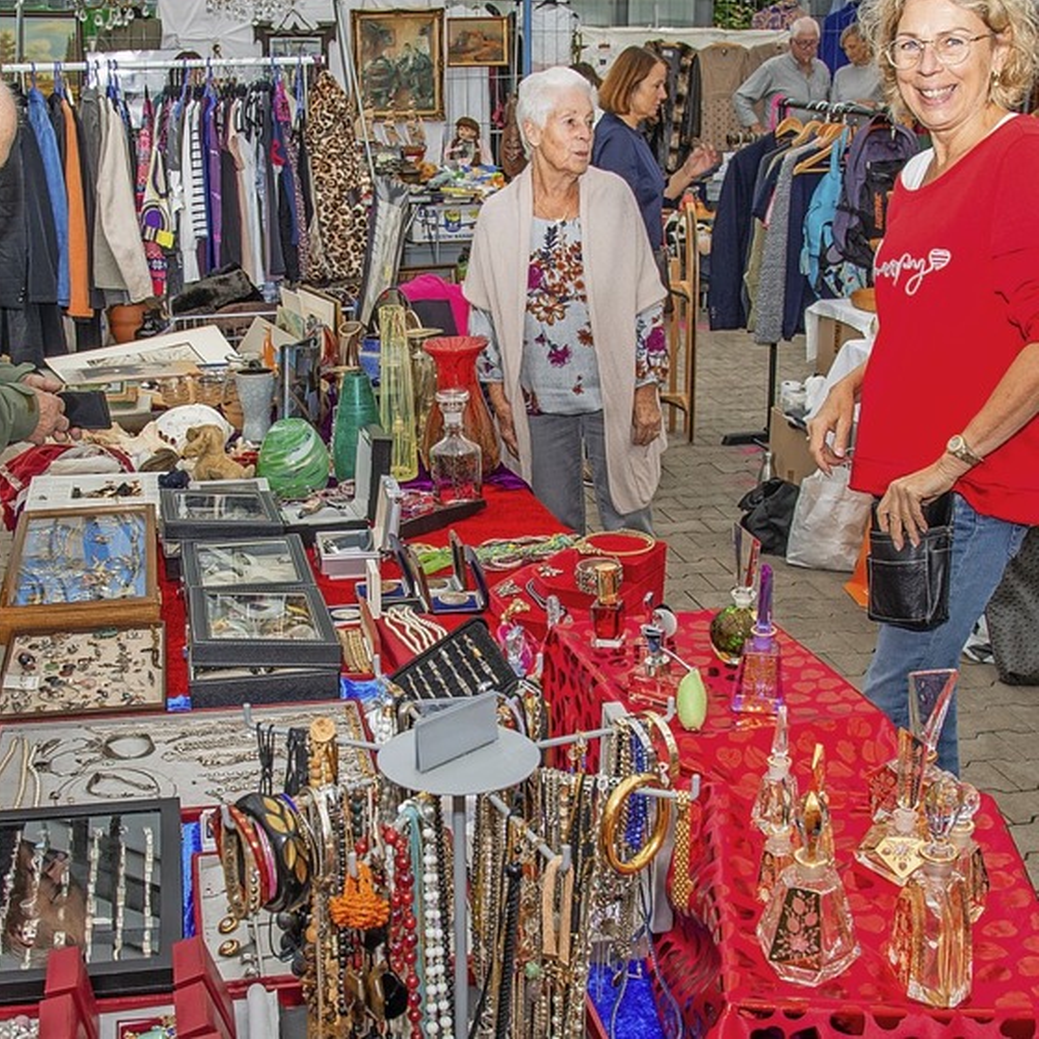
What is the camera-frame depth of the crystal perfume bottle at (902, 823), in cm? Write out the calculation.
Opposite edges: (922, 743), (875, 873)
True size across the view ≈ 14.4 cm
Size in pixels = √((922 - 875)² + (873 - 743)²) = 138 px
Focal length ≈ 1390 px
Depth = focal length × true size / size in pixels = 1390 × 14.4 / 138 = 145.0 cm
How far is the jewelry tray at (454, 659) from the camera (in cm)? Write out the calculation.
Opposite edges: (390, 677), (519, 678)
True size across the view ≈ 16.1 cm
Size in pixels = √((519 - 390)² + (678 - 677)²) = 129 px
Depth = focal length × true size / size in pixels = 1390 × 16.1 / 129 = 173.5 cm
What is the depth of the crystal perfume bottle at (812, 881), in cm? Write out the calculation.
Opposite edges: (806, 795), (849, 968)
True size across the view ≈ 16.8 cm
Size in pixels = √((849 - 806)² + (968 - 795)²) = 178 px
Depth = focal length × true size / size in pixels = 1390 × 16.8 / 178 = 131.2 cm
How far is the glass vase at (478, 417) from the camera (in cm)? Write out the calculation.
Opposite edges: (482, 342), (482, 470)
True size across the view ≈ 28.4 cm
Size in pixels = 470 - 342 = 128 px
Depth = focal length × true size / size in pixels = 1390 × 28.4 / 128 = 308.4 cm
